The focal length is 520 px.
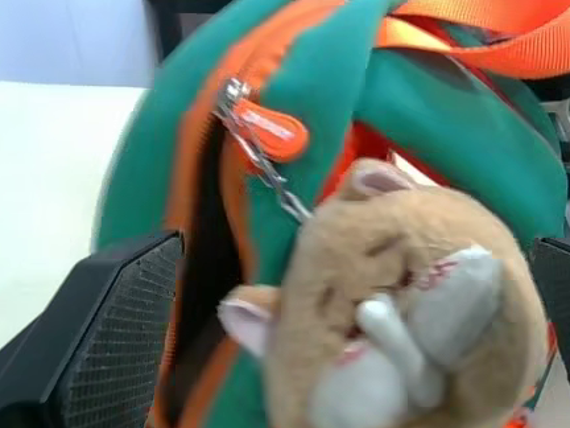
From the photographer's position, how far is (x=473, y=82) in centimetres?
17.0

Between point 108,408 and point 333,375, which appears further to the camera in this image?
point 333,375

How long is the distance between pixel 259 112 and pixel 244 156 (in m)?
0.014

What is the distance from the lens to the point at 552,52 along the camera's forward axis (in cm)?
16.8

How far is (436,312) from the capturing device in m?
0.103

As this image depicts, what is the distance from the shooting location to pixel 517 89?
0.180 m

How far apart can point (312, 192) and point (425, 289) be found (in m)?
0.059

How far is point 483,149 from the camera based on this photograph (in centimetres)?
16.4

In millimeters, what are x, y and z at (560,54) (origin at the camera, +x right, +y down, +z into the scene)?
(93, -54, 169)

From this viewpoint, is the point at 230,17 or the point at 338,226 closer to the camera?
the point at 338,226

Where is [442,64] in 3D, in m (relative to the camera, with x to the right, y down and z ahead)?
(0.053, -0.050, 0.171)

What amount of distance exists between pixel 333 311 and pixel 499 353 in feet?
0.118

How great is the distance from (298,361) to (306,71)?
0.093 metres

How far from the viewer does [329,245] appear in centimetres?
12.3

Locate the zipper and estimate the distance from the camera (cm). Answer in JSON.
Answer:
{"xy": [276, 132], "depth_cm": 15.8}

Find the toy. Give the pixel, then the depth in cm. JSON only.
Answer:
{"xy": [396, 321], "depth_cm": 10.7}

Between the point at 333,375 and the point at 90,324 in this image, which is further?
the point at 333,375

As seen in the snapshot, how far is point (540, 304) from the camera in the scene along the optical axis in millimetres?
105

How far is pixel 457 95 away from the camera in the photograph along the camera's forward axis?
16.7cm
